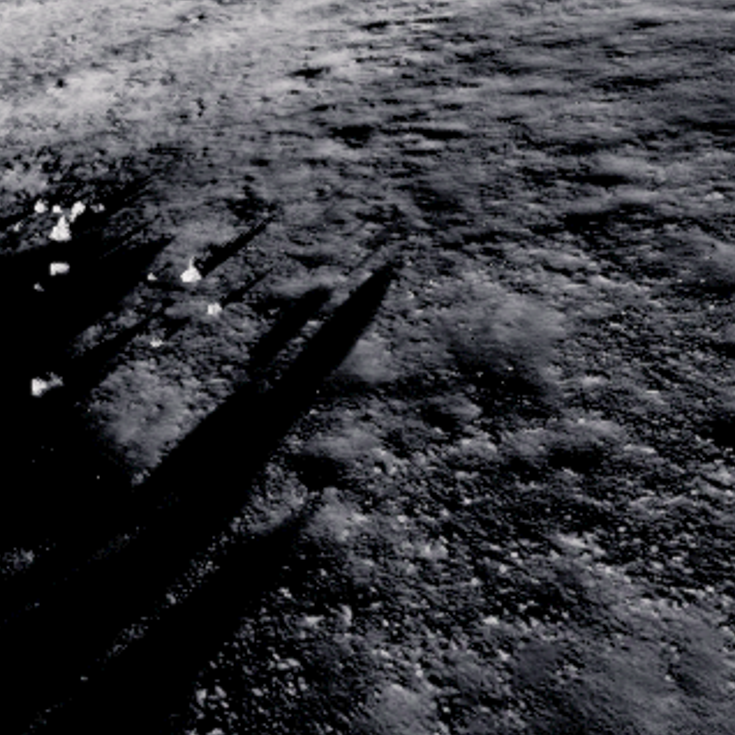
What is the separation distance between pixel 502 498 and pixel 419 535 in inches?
28.8

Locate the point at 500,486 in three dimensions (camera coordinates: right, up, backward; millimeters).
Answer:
(1117, -971, -6085)

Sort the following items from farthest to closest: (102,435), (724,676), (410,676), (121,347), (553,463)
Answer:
(121,347), (102,435), (553,463), (410,676), (724,676)

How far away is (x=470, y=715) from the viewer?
4660 millimetres

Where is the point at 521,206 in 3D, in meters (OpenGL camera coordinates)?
(2.12, 2.19, -9.79)

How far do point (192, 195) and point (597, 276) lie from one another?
334 inches

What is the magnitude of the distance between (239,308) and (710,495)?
622 cm

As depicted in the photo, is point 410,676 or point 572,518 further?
point 572,518

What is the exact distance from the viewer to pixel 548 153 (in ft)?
35.7

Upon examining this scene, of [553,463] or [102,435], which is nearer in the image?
[553,463]

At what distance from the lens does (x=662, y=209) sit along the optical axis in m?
8.76

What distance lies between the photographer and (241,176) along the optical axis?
13.9m

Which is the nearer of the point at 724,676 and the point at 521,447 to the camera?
the point at 724,676

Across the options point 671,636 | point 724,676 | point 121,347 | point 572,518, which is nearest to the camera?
point 724,676

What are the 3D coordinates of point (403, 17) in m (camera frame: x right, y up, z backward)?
(1.05, 9.73, -19.96)

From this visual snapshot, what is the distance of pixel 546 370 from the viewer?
7.08 m

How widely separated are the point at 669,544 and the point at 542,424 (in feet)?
5.39

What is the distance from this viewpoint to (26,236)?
1473 cm

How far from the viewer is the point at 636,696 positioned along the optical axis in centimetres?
444

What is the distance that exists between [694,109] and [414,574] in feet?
28.5

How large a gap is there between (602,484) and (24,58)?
1370 inches

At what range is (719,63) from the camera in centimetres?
1166

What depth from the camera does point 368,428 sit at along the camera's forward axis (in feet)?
23.4
